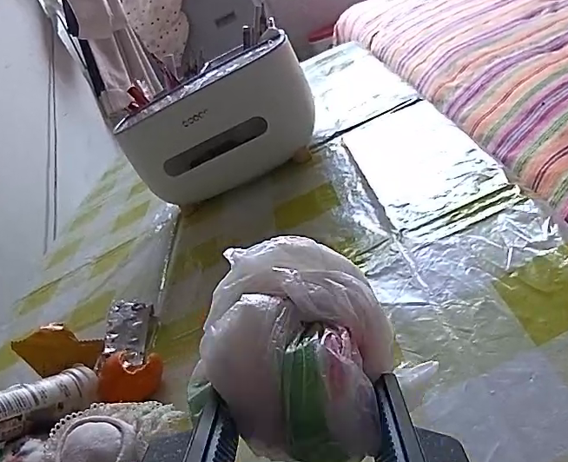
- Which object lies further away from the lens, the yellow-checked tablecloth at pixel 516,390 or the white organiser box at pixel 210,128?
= white organiser box
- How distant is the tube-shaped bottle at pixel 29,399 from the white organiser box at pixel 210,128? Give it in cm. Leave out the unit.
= 31.5
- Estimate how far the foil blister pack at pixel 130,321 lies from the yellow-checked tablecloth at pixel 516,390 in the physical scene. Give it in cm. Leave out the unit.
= 28.2
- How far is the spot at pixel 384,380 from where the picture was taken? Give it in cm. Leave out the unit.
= 10.9
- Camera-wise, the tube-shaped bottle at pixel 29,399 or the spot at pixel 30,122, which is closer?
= tube-shaped bottle at pixel 29,399
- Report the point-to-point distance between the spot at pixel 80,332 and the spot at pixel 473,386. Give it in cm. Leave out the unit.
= 36.4
